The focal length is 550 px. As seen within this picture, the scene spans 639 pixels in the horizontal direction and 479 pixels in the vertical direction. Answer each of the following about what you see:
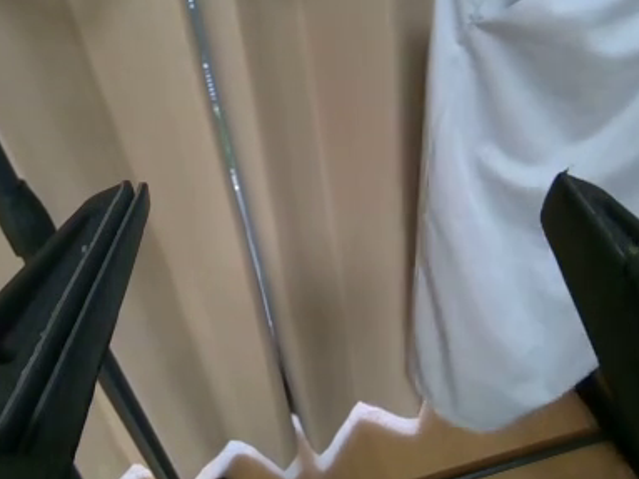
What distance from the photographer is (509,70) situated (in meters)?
0.412

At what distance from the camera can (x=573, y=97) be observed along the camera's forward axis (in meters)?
0.402

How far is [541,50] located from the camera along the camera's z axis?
393mm

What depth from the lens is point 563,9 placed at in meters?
0.366

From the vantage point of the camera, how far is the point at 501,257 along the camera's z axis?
0.508 meters

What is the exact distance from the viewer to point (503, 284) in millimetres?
524

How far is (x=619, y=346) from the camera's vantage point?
13.4cm

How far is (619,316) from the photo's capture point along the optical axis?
132mm

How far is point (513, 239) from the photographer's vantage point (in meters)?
0.496
